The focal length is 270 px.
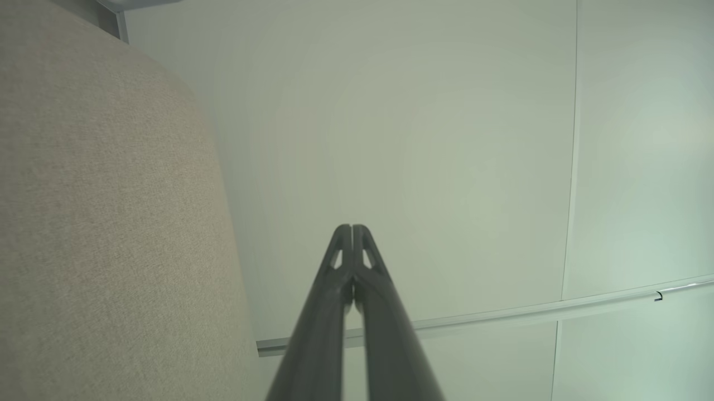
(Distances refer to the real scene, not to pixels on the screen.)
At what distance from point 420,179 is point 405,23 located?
38.8 cm

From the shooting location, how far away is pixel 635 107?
70.6 centimetres

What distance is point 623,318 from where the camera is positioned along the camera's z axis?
827 millimetres

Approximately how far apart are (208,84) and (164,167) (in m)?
0.499

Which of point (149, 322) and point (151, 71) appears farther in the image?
point (151, 71)

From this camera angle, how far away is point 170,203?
0.280 m

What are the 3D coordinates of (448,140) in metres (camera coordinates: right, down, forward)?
(0.243, -0.189, 0.718)

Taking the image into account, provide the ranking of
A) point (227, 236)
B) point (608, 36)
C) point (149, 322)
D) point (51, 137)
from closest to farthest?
1. point (51, 137)
2. point (149, 322)
3. point (227, 236)
4. point (608, 36)

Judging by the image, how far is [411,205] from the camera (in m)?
0.748

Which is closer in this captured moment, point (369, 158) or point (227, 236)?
point (227, 236)

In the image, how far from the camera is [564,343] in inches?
32.93

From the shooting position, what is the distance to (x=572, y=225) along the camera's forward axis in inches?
30.20

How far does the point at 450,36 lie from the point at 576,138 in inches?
17.18

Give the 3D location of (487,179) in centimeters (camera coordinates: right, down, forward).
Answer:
(35.7, -8.9, 73.9)

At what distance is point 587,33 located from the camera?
0.667m

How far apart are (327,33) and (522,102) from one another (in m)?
0.531

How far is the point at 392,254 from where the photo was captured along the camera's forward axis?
0.774 metres

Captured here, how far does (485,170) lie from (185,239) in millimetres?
707

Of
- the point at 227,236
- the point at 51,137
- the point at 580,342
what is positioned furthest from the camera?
the point at 580,342

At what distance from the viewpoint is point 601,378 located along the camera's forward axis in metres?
0.867

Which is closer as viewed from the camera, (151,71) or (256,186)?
(151,71)

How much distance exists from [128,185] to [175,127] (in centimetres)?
12.7

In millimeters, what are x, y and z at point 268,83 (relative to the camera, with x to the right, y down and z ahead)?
(-218, -320, 677)
